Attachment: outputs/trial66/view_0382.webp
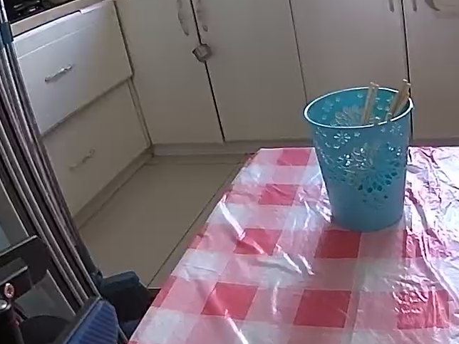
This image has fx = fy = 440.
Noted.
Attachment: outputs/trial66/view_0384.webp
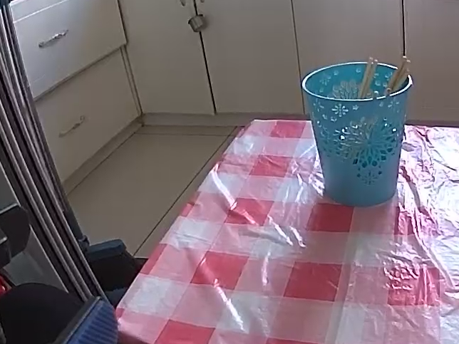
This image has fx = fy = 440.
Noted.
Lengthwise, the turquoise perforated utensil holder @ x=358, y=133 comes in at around 197 mm.
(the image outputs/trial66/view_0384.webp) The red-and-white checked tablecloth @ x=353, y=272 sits 476 mm from the camera.
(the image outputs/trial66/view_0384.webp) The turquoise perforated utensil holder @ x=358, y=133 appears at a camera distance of 508 mm.
